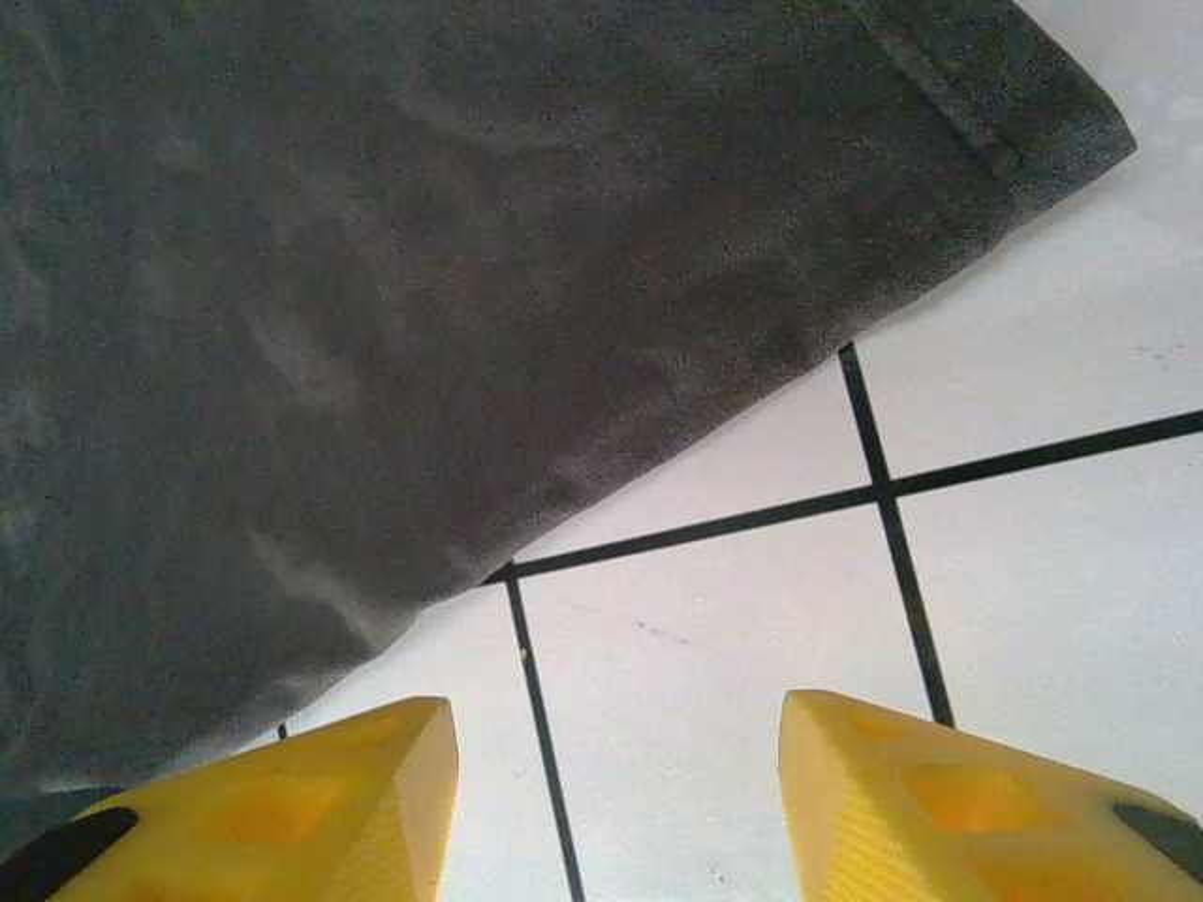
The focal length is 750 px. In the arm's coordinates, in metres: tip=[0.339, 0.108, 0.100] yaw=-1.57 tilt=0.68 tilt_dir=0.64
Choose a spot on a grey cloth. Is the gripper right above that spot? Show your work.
Grey cloth: pixel (373, 282)
Going straight down, the gripper lands at: (782, 627)
Gap right in the image: about -0.119 m
Gap up in the image: about 0.099 m
Image right, in the arm's axes = (cos(yaw), sin(yaw)) = (cos(-1.57), sin(-1.57)) = (0.001, -1.000)
Image up, in the arm's axes = (-sin(yaw), cos(yaw)) = (1.000, 0.001)
Move = gap right * image right + gap up * image up = -0.119 * (0.001, -1.000) + 0.099 * (1.000, 0.001) = (0.099, 0.119) m
New position = tip + move = (0.339, 0.108) + (0.099, 0.119) = (0.438, 0.227) m
Length of the move = sqrt(0.099^2 + 0.119^2) = 0.155 m
Lined up (within 0.02 m)? 0.155 >= 0.02, so no
